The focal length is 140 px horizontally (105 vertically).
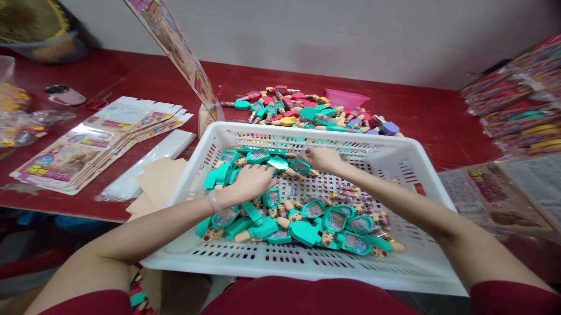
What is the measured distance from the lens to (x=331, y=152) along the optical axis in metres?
0.34

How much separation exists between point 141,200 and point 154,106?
54.7cm

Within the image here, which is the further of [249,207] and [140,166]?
[140,166]

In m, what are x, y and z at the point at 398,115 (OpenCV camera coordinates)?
(0.651, -0.302, 0.734)

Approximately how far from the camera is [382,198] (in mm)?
269

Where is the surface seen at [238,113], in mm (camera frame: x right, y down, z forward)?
(-184, -289, 677)

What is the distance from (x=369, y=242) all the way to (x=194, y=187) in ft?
1.57

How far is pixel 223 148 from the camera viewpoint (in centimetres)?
47.4

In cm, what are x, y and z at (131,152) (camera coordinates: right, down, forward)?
(-56.6, -2.6, 53.8)

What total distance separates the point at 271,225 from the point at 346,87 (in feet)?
3.31

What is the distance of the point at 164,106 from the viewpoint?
635mm

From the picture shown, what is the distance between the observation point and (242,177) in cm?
29.7

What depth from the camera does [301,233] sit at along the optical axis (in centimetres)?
35.5

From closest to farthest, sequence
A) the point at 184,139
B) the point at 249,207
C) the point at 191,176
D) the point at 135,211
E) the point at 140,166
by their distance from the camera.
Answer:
the point at 191,176 → the point at 249,207 → the point at 135,211 → the point at 140,166 → the point at 184,139

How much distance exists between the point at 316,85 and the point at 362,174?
85.7 centimetres

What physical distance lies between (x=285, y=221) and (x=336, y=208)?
15.2 centimetres

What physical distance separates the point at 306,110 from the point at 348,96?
286mm

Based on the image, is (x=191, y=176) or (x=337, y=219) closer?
(x=191, y=176)

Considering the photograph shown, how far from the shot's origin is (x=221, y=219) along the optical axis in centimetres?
36.4

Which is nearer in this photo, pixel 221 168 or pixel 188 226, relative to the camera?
pixel 188 226

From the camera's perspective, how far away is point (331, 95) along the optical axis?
0.66 metres

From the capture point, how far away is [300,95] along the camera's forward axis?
0.73 meters

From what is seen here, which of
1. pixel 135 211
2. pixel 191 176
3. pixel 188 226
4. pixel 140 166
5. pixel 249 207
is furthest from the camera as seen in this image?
pixel 140 166
